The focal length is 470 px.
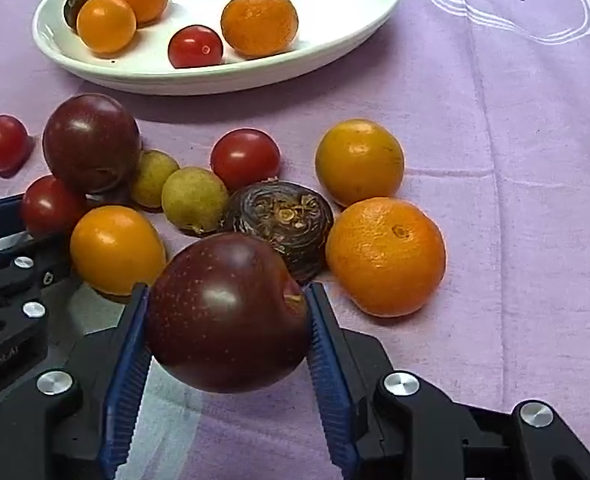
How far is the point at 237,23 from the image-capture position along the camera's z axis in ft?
0.78

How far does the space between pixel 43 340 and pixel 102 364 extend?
5.2 cm

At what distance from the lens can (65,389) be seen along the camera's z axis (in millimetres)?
71

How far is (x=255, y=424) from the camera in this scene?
5.93 inches

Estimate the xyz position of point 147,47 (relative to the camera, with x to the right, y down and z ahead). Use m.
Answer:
(-0.094, -0.123, 0.270)

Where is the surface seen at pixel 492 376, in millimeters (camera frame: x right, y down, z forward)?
(73, 51, 155)

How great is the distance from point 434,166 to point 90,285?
0.16m

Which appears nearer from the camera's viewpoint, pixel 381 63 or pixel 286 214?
pixel 286 214

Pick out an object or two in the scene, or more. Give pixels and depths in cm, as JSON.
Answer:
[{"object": "dark red plum", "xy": [228, 323], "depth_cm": 9.8}, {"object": "wrinkled dark fruit", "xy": [281, 221], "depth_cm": 17.0}, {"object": "mandarin", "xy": [386, 255], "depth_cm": 15.3}]

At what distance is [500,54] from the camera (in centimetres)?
25.6

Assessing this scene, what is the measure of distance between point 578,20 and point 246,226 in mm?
303

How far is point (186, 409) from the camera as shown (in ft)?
0.50

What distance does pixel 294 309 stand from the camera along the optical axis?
107mm

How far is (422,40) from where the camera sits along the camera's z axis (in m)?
0.27

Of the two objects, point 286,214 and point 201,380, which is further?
point 286,214

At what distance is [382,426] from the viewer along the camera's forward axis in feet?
0.25

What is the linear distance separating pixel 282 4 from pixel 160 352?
0.680ft

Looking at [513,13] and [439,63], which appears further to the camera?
[513,13]
